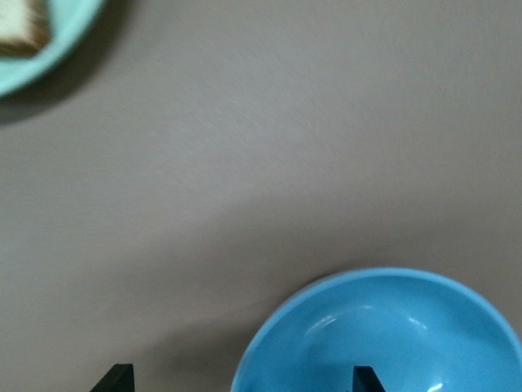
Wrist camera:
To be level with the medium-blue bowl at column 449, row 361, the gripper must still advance 2.6 cm.
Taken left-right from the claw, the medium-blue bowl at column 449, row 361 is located 10.4 cm right.
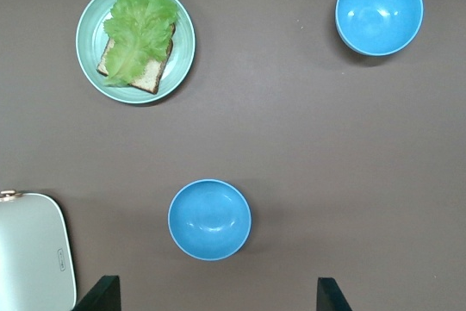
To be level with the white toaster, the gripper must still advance 28.5 cm.
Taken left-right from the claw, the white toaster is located 29.9 cm left.
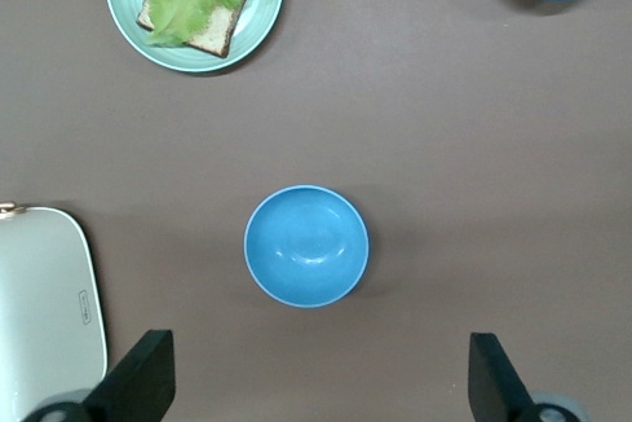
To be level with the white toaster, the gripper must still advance 28.5 cm.
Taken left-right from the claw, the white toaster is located 30.0 cm left.
